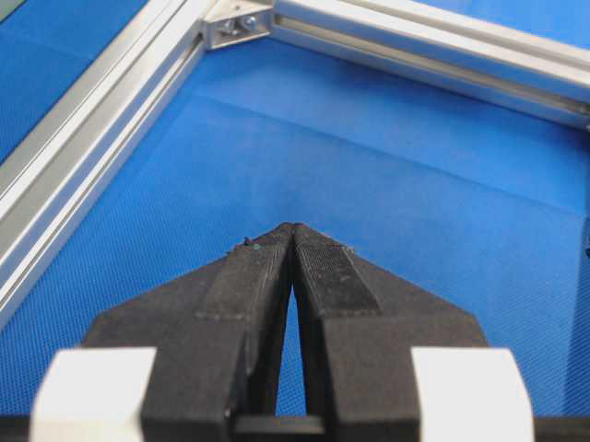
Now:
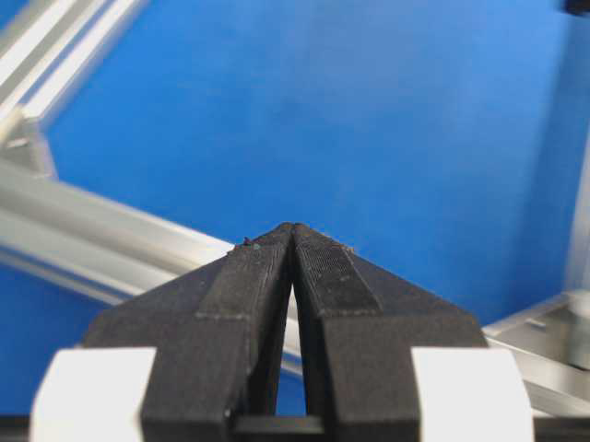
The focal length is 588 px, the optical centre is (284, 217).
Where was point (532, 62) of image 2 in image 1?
[550, 319]
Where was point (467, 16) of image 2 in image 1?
[467, 248]
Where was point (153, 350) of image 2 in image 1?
on the gripper
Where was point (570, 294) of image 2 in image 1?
out of view
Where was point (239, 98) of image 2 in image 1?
hidden
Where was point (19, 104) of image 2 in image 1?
out of view
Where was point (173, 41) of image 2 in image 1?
[94, 297]
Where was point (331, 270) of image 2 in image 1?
on the gripper
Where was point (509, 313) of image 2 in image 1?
out of view
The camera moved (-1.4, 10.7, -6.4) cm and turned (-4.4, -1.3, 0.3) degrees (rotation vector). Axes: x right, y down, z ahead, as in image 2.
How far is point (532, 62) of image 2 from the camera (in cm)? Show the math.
Same point in image 1: (550, 319)
Lens distortion: small
With the camera's turn undone = (550, 319) rotated by (4.4, 1.3, -0.3) degrees = (564, 272)
Shift in y = 272 − 62 = 210 px
Pixels from centre = 272 − 217 = 55 px
Depth = (focal length × move down − pixels from centre × move ahead) ÷ shift = (588 × 10.7 − 55 × (-6.4)) ÷ 210 = (6291.6 − (-352)) ÷ 210 = 6643.6 ÷ 210 = 31.6 cm
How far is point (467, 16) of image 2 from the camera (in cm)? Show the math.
Same point in image 1: (467, 248)
Lens distortion: small
With the camera's turn undone = (467, 248) rotated by (4.4, 1.3, -0.3) degrees = (482, 202)
Shift in y = 202 − 16 = 186 px
Pixels from centre = 202 − 217 = -15 px
Depth = (focal length × move down − pixels from centre × move ahead) ÷ shift = (588 × 10.7 − (-15) × (-6.4)) ÷ 186 = (6291.6 − 96) ÷ 186 = 6195.6 ÷ 186 = 33.3 cm
